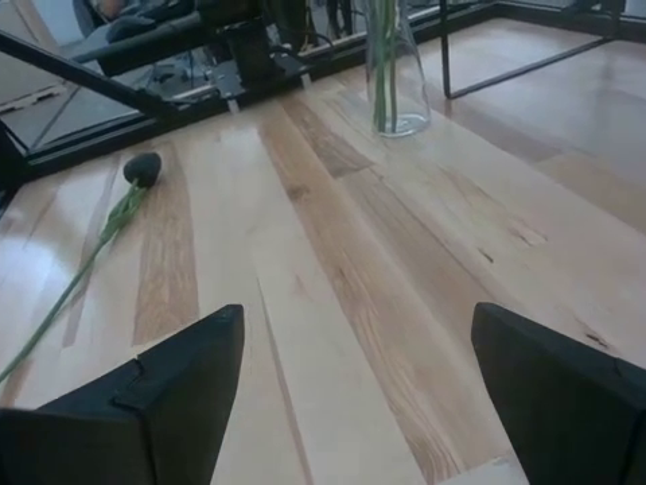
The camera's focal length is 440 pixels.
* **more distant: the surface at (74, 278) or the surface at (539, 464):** surface at (74, 278)
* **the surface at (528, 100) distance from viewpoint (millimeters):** 417
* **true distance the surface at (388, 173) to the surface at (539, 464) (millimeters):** 310
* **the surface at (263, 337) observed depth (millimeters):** 260
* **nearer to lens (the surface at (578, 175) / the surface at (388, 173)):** surface at (578, 175)
